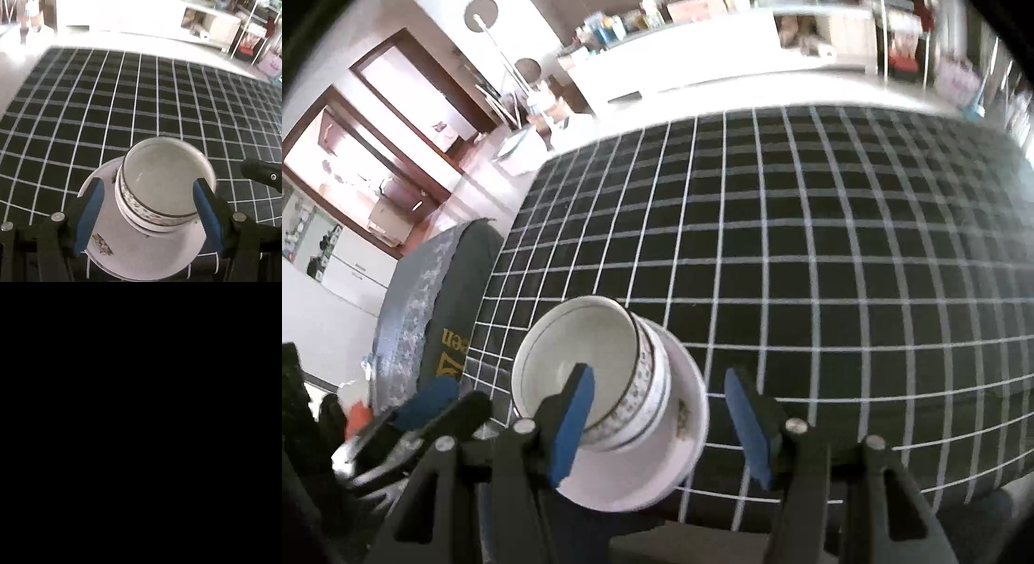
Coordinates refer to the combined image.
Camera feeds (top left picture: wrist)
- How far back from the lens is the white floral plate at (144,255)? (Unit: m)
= 0.173
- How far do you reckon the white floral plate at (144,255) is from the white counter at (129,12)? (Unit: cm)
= 167.5
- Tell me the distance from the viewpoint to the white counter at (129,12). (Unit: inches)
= 51.4
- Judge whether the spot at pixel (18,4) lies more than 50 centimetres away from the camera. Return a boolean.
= True
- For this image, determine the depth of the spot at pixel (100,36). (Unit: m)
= 1.383
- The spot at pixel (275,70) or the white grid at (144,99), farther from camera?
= spot at pixel (275,70)
